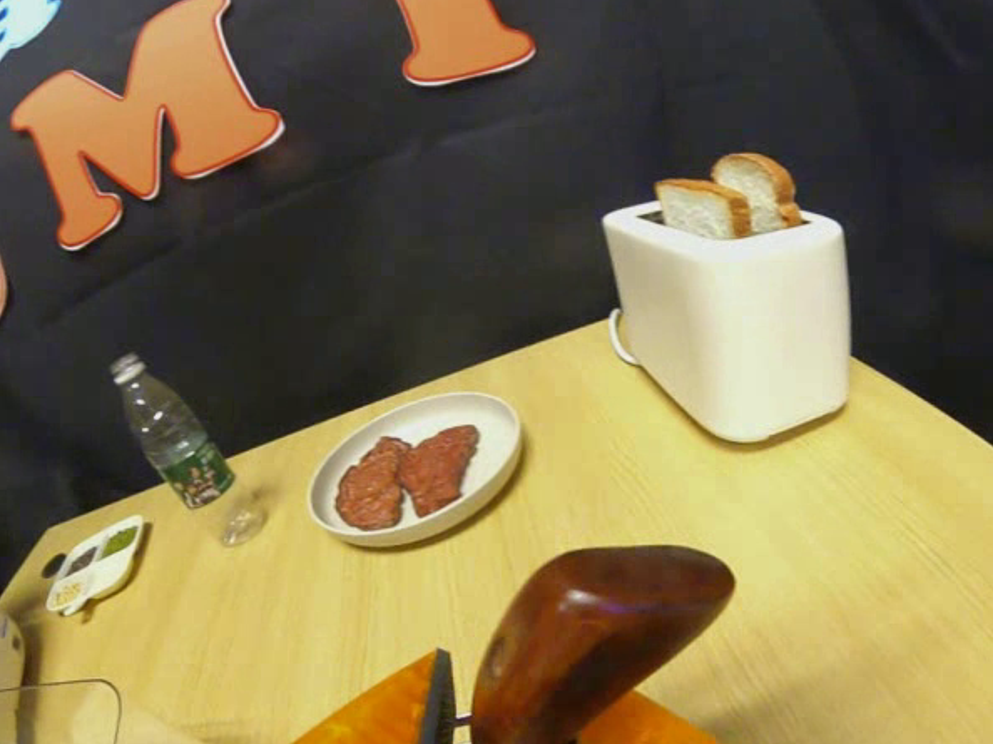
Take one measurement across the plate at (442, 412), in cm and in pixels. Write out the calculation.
True size ≈ 20.5 cm
Edges: (316, 522), (517, 421)
Size in pixels = sqrt((517 - 316)^2 + (522 - 421)^2) = 225 px
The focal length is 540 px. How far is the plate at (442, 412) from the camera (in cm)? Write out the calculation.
Depth = focal length * true size / size in pixels = 540 * 20.5 / 225 = 49.2 cm
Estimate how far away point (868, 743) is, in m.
0.143
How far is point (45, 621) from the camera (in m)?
0.469
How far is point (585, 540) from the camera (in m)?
0.341
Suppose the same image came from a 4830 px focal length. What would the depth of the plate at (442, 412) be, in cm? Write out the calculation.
Depth = focal length * true size / size in pixels = 4830 * 20.5 / 225 = 440.1 cm
